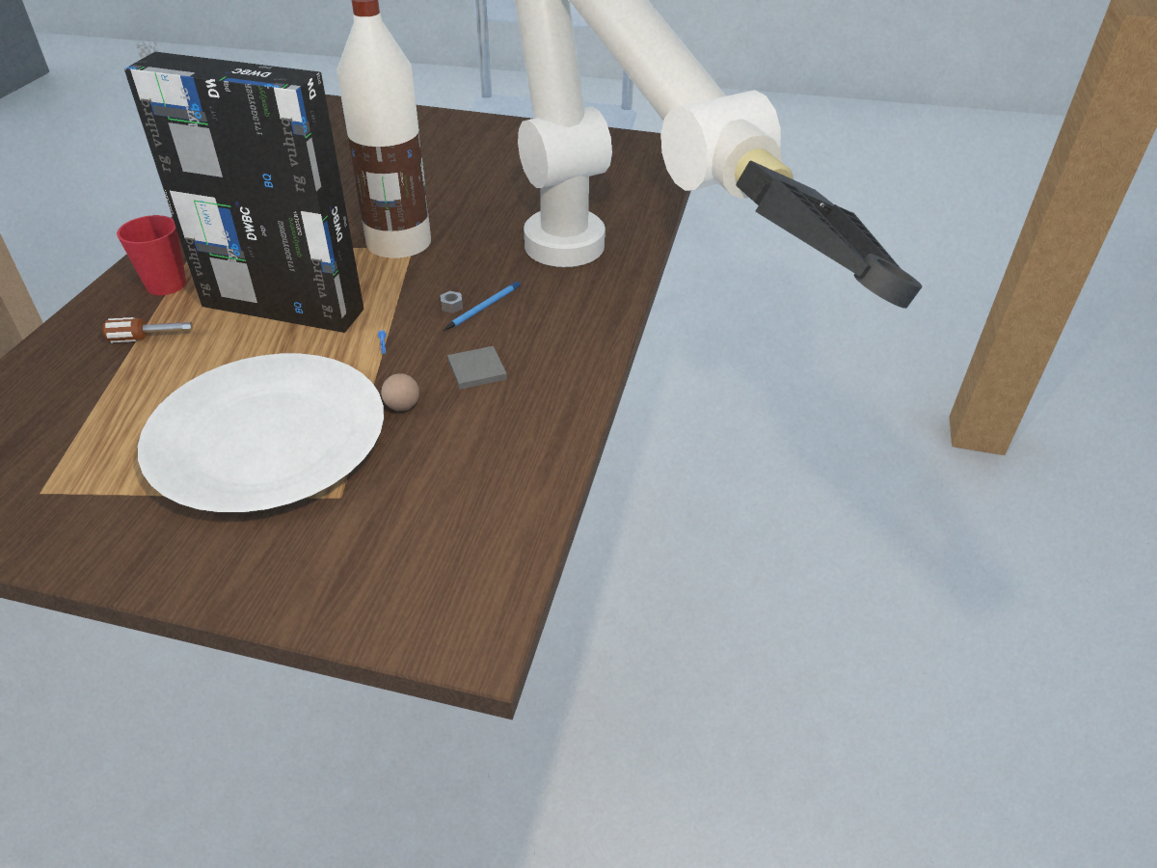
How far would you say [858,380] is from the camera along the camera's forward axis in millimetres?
2238

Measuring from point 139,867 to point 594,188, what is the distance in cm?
123.6

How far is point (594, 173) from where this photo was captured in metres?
1.121

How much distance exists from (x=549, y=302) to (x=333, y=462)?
0.366 meters

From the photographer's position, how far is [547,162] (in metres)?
1.067

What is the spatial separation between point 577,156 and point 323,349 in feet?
1.255

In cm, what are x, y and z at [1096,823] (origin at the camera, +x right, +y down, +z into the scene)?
(82.4, 61.9, 141.4)

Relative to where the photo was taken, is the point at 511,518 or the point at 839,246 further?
the point at 511,518

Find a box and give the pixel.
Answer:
(252, 186)

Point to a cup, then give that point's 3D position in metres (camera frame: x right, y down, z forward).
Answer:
(154, 255), at (-0.509, -0.215, 1.068)

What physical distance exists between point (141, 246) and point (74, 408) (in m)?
0.221

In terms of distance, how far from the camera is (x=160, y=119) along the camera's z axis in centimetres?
92.8

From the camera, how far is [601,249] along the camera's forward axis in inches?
46.63

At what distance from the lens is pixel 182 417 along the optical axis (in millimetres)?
926

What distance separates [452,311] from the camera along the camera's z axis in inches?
42.93

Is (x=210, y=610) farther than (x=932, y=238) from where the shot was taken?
No

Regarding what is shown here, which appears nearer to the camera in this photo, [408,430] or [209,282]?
[408,430]

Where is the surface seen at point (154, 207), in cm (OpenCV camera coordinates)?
(-135.9, -72.5, 285.1)

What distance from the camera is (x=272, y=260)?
1014 mm
